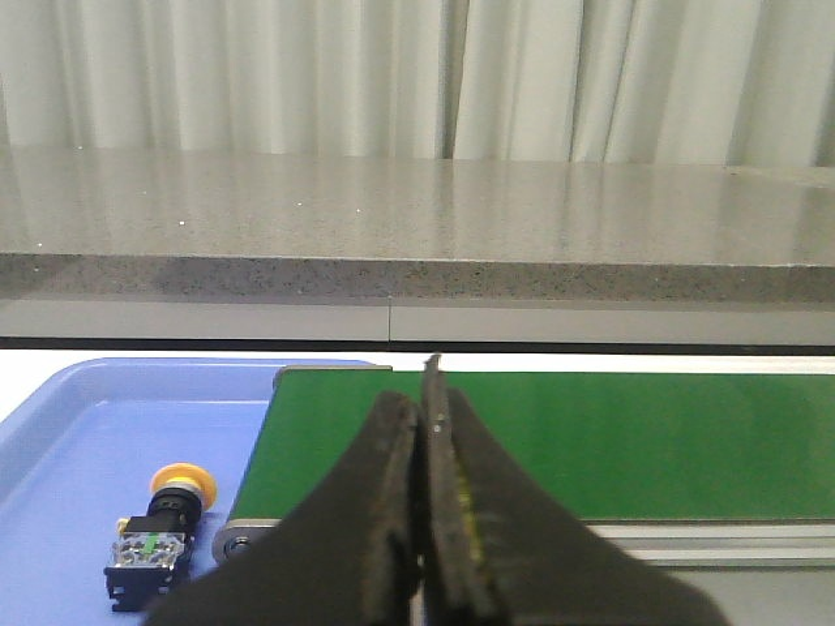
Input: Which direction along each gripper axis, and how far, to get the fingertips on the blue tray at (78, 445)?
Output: Left: 23.3 cm, down: 19.1 cm, forward: 29.2 cm
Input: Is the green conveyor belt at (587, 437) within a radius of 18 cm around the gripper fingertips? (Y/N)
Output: N
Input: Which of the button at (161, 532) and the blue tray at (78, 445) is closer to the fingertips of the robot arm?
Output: The button
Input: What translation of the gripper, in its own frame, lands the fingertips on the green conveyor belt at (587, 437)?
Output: Right: 10.0 cm, down: 13.8 cm, forward: 21.7 cm
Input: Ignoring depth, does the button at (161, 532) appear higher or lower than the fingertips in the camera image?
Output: Lower
